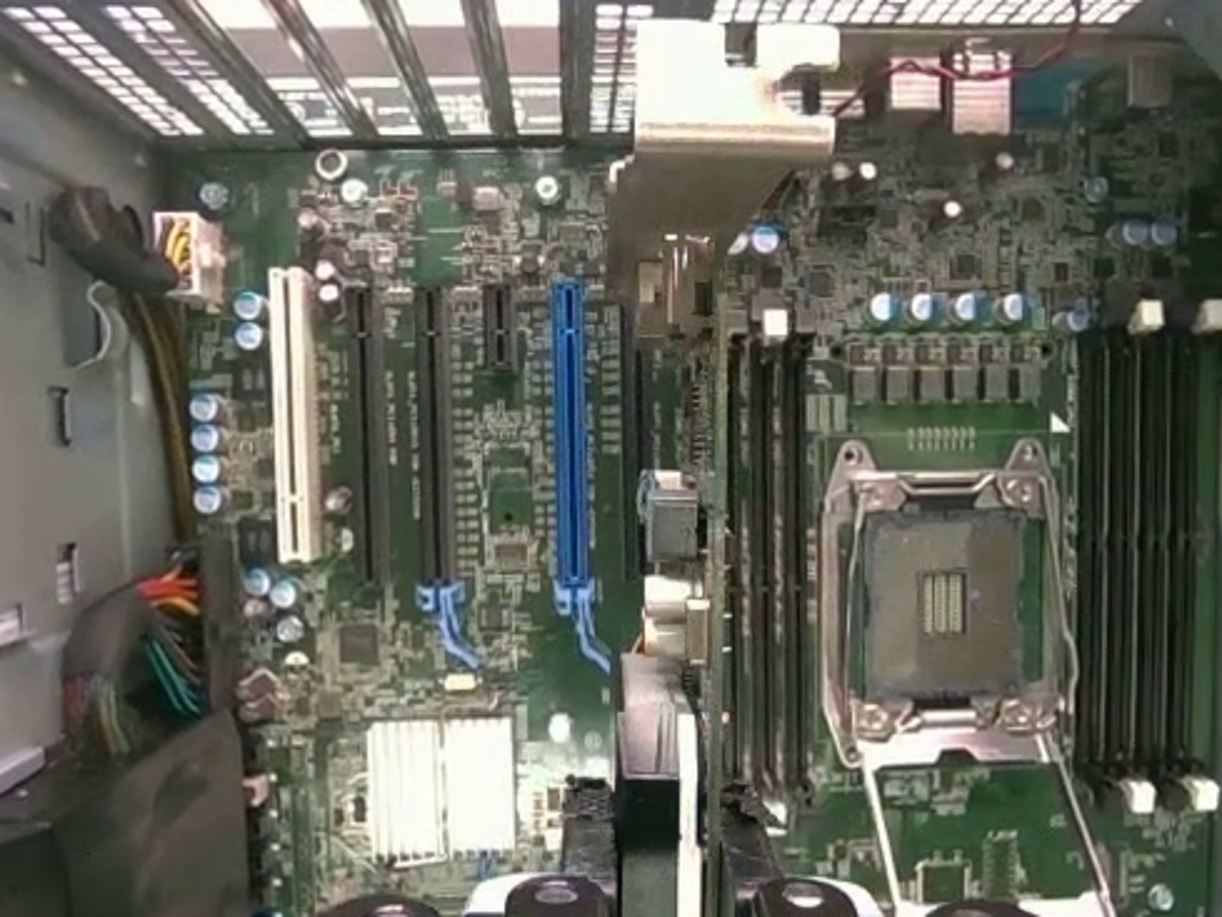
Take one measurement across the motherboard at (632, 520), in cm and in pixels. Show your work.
True span ≈ 31.5 cm
Endpoints: (206, 520), (1213, 520)
Span in pixels = 1213 − 206 = 1007 px
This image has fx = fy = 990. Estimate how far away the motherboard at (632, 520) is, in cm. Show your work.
Distance = focal length × true span / span in pixels = 990 × 31.5 / 1007 = 31.0 cm
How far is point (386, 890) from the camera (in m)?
0.31
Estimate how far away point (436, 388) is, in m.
0.30
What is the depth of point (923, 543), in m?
0.31
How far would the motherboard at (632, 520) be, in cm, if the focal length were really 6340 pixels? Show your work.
Distance = focal length × true span / span in pixels = 6340 × 31.5 / 1007 = 198.3 cm
